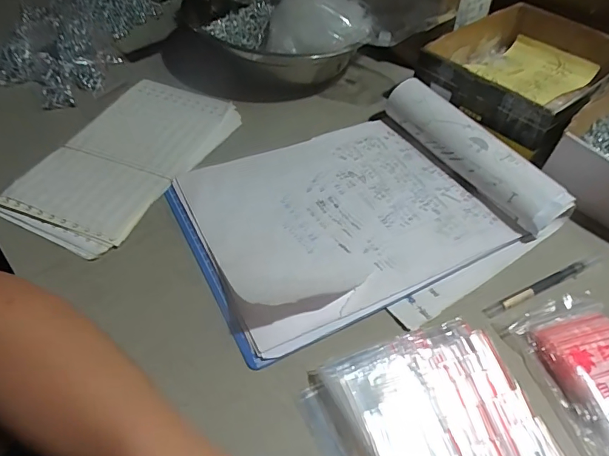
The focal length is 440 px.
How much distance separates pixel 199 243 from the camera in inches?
15.78

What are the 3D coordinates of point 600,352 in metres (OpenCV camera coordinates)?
(0.224, 0.094, 0.334)

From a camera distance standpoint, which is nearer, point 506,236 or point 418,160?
point 506,236

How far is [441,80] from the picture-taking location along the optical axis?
1.718ft

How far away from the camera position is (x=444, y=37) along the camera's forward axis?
0.568m

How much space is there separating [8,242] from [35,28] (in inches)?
18.69

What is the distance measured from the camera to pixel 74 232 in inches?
15.79

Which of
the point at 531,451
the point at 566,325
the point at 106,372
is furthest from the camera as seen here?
the point at 566,325

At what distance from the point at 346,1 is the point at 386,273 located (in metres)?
0.398

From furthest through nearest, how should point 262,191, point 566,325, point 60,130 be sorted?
point 60,130 > point 262,191 > point 566,325

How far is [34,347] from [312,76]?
45.6 cm

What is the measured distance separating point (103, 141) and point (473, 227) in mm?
405

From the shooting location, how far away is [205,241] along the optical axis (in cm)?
40.4

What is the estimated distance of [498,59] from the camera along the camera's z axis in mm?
637

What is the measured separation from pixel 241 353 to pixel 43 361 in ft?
0.430

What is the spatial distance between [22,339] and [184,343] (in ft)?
0.347

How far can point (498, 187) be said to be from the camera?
42.7 centimetres

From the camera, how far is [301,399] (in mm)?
310

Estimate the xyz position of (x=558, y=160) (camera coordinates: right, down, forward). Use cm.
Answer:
(25.9, -6.8, 45.1)

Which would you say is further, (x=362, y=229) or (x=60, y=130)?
(x=60, y=130)

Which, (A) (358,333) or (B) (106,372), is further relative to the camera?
(A) (358,333)

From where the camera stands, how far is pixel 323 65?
56.0 cm

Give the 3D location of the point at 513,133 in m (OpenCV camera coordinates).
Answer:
(0.230, -0.104, 0.487)
